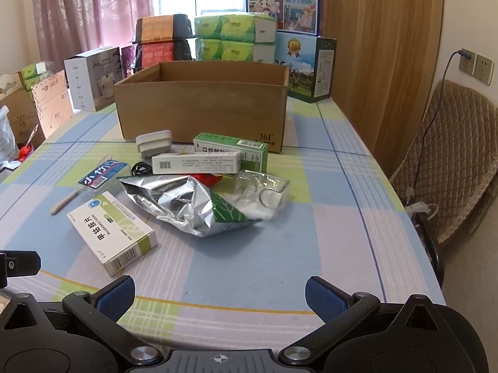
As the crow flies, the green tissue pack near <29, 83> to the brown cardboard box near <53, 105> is 0.308 meters.
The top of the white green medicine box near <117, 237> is 0.025 meters above the table.
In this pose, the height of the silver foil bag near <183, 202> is 0.045 meters.
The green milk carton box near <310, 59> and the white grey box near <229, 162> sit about 0.494 meters from each other.
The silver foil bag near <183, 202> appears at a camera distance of 0.323 meters.
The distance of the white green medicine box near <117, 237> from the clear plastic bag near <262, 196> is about 0.189 meters.
